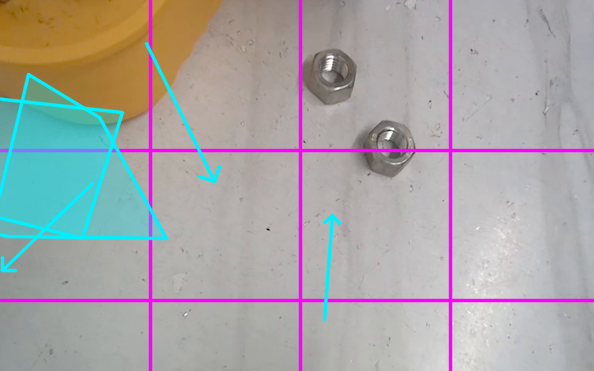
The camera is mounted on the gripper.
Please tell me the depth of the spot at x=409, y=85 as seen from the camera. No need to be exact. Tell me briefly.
Depth: 0.25 metres.
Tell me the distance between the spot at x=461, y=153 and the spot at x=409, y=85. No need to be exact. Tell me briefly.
0.05 metres or so.
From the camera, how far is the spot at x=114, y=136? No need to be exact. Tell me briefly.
Somewhere near 0.22 metres.
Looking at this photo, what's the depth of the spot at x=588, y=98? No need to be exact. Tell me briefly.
I'd say 0.26 metres.
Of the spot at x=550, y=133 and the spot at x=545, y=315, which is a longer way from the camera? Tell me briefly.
Probably the spot at x=550, y=133.
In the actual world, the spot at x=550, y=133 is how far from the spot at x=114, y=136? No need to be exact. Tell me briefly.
Best guess: 0.24 metres.
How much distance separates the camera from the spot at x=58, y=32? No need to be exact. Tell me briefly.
Roughly 0.23 metres.
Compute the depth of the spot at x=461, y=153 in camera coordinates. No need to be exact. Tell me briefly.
The depth is 0.24 metres.
